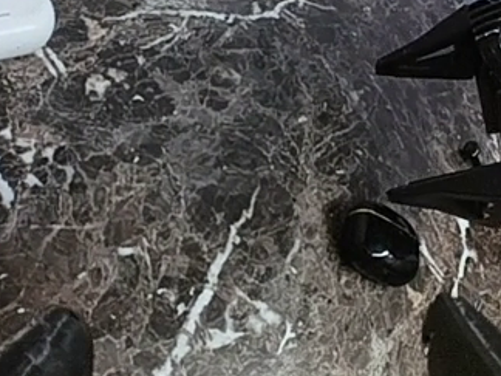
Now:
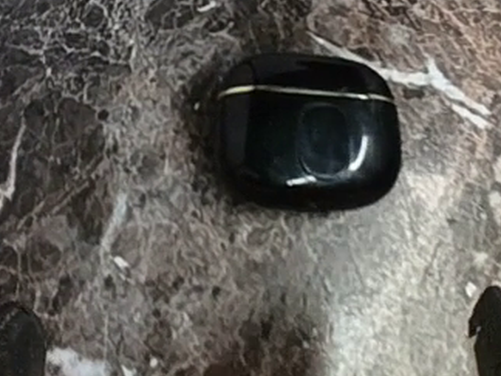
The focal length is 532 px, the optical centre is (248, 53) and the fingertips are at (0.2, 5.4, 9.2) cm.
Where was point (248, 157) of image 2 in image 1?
[365, 239]
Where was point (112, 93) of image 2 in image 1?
[298, 191]
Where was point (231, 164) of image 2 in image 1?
[355, 242]
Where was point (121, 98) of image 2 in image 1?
[302, 195]
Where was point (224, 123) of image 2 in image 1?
[353, 223]
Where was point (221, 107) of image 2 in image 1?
[347, 218]
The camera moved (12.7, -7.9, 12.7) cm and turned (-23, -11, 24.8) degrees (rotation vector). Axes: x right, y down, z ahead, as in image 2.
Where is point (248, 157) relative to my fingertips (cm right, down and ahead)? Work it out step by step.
Same point in image 1: (365, 239)
Lens distortion: too large to triangulate
Depth ≈ 13.3 cm
Right of the camera = (x - centre x) × depth / focal length = (248 - 248) × 13.3 / 532 = 0.0 cm
Down from the camera = (y - centre y) × depth / focal length = (157 - 53) × 13.3 / 532 = 2.6 cm
From the fingertips = (right, down, depth) - fingertips = (0.0, 2.6, 13.3) - (0.2, 5.4, 9.2) = (-0.2, -2.8, 4.1) cm
Between the fingers? no
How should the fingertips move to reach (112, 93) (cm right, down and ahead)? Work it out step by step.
Same point in image 1: (298, 191)
Lens distortion: small
With the camera's turn undone = (298, 191) rotated by (23, 11, -24.8) degrees = (410, -77)
Disparity in x = 410 - 112 = 298 px
Pixels from centre = 410 - 248 = 162 px
Depth = (focal length × move right - pixels from centre × move ahead) / disparity = (532 × 12.7 - 162 × 12.7) / 298 = (6756.4 - 2057.4) / 298 = 4699 / 298 = 15.8 cm
Right of the camera ≈ -4.2 cm
Down from the camera ≈ 1.2 cm
From the fingertips = (right, down, depth) - fingertips = (-4.2, 1.2, 15.8) - (0.2, 5.4, 9.2) = (-4.4, -4.2, 6.6) cm
Between the fingers? no
